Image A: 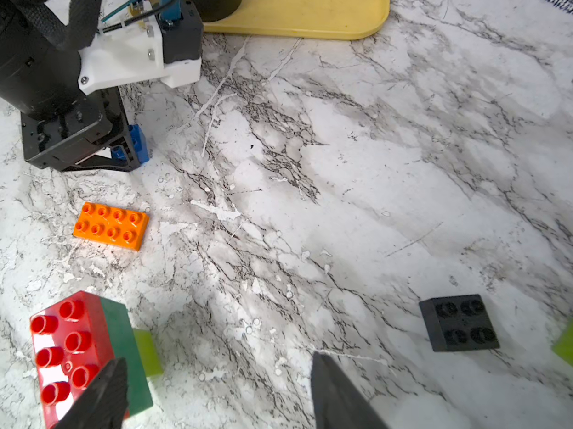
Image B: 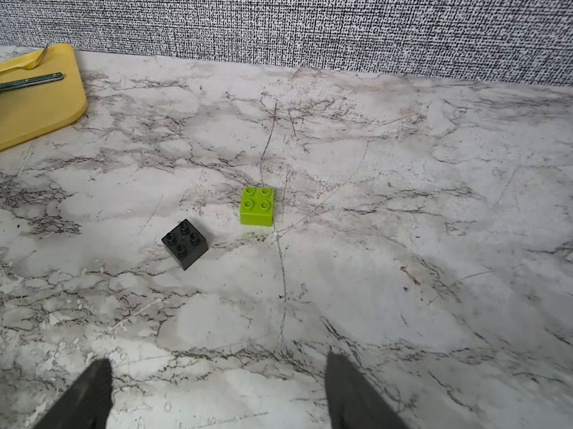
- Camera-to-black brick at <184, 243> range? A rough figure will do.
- 28 cm
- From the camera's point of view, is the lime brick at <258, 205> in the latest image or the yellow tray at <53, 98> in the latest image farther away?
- the yellow tray
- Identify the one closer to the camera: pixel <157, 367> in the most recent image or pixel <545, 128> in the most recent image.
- pixel <157, 367> in the most recent image
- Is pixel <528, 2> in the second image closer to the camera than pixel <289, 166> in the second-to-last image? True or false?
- false
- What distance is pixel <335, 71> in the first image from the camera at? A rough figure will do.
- 34 cm
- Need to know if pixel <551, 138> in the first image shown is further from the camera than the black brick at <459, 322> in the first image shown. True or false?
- true
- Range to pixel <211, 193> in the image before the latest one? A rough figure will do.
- 28 cm
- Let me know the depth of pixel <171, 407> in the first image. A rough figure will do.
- 22 cm
